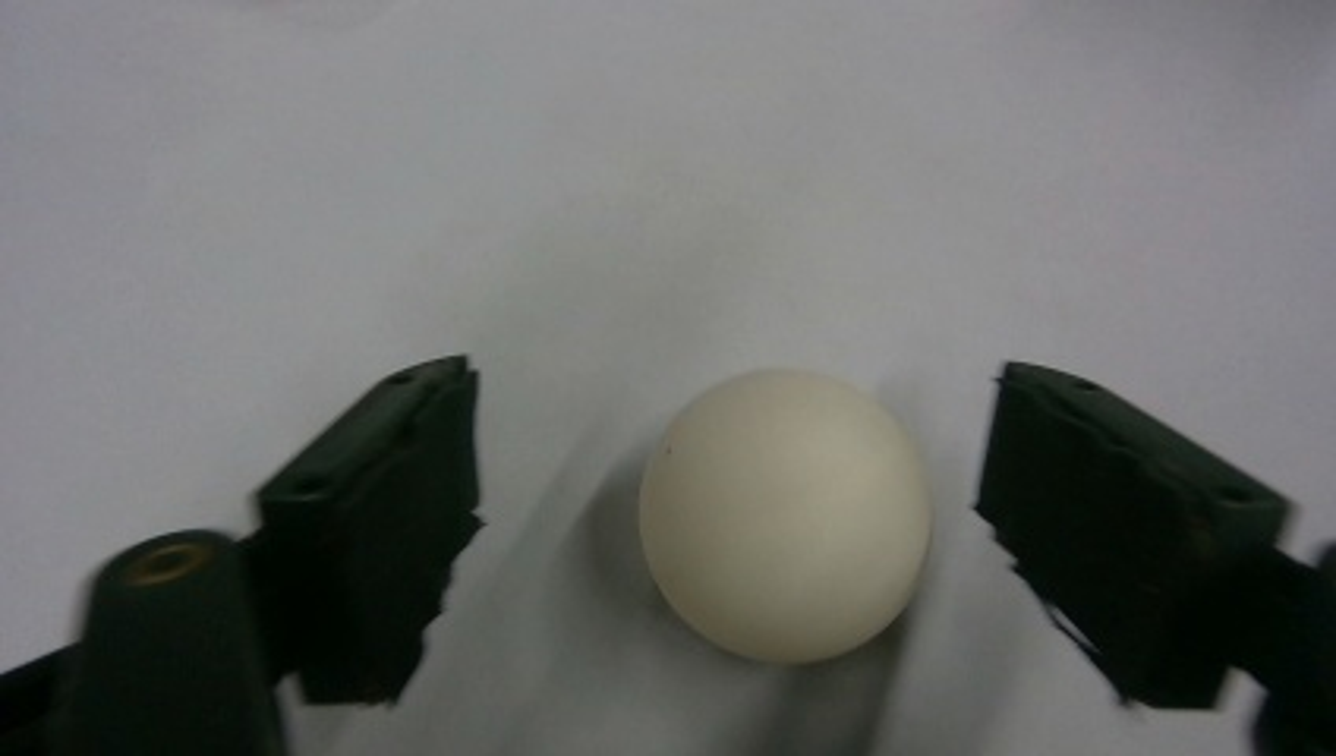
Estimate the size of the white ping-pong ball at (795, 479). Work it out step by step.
True size ≈ 3.8 cm
Edges: (738, 653), (830, 378)
Apparent size = √((830 - 738)² + (653 - 378)²) = 290 px
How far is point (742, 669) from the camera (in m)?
0.10
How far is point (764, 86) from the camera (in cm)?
16.2
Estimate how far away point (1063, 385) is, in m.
0.08
